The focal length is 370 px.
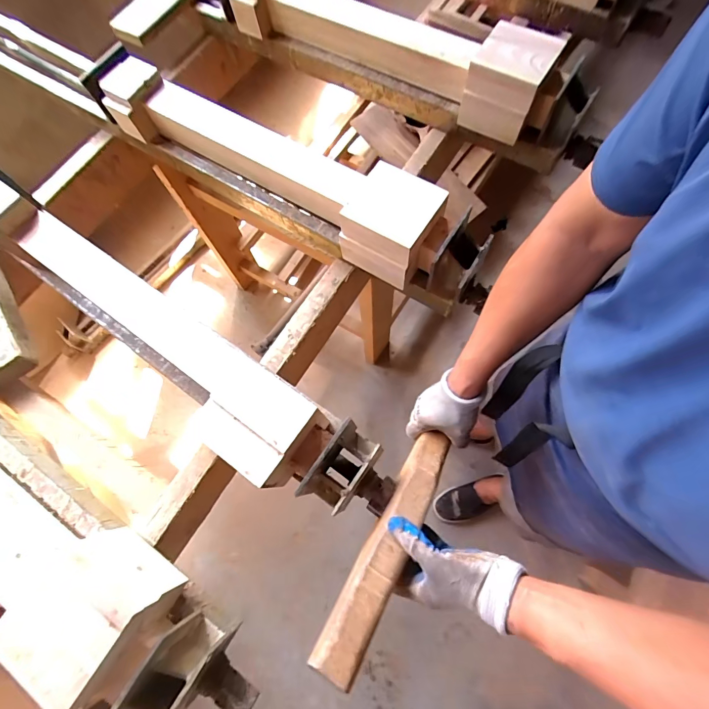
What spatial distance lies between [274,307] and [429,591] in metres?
1.262

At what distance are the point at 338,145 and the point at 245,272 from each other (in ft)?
1.959

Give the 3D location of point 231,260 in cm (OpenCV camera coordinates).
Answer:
(-44.2, -33.8, 133.0)

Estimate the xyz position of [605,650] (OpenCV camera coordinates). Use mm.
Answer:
(208, 246, 307)

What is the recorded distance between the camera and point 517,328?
1.455 feet

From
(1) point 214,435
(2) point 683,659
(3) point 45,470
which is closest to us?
(2) point 683,659

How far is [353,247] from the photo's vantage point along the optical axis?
588 mm

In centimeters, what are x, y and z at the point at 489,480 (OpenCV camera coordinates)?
(43.1, 40.4, 118.6)

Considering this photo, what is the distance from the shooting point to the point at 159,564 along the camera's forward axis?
46.7cm

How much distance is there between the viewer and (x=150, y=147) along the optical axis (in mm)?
752

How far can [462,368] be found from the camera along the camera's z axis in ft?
1.661

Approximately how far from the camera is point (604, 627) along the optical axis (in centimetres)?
32.3

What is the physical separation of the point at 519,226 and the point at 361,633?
147.3 centimetres

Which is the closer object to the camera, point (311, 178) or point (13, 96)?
point (311, 178)

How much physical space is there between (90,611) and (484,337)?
525mm

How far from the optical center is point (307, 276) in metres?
1.467

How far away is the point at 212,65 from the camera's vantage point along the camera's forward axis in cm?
92.4

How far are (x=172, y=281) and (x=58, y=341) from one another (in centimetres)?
44.9

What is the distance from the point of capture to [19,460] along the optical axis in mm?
548

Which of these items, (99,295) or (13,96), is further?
(13,96)

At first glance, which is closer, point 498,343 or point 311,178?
point 498,343

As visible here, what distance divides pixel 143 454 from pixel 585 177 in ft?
4.936

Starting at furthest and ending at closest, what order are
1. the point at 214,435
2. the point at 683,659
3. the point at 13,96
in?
the point at 13,96 → the point at 214,435 → the point at 683,659
